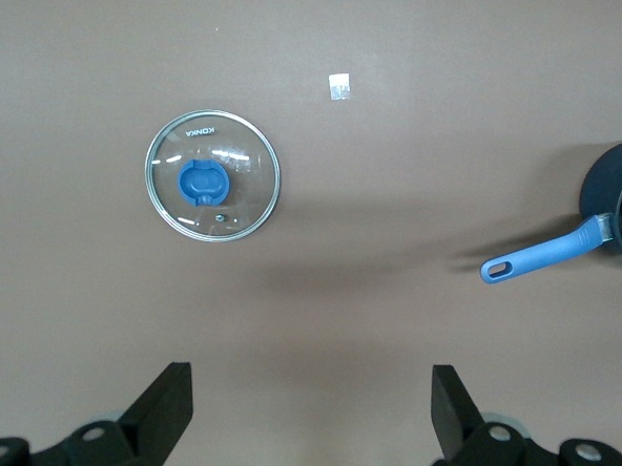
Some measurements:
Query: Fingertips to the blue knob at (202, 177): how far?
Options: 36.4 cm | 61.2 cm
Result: 36.4 cm
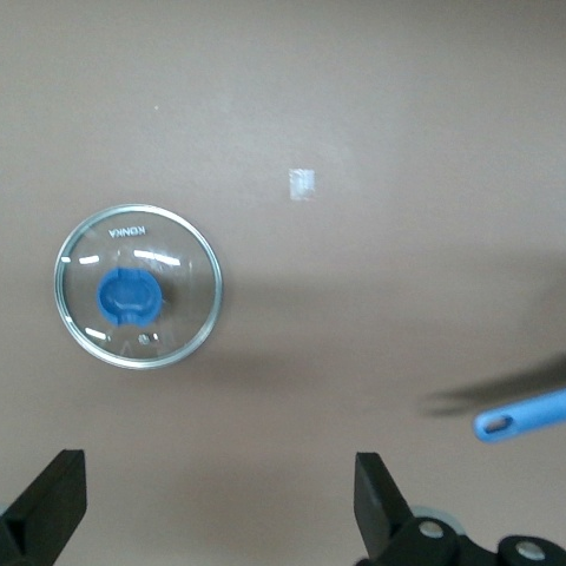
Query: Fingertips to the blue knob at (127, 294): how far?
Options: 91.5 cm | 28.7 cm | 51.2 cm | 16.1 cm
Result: 28.7 cm
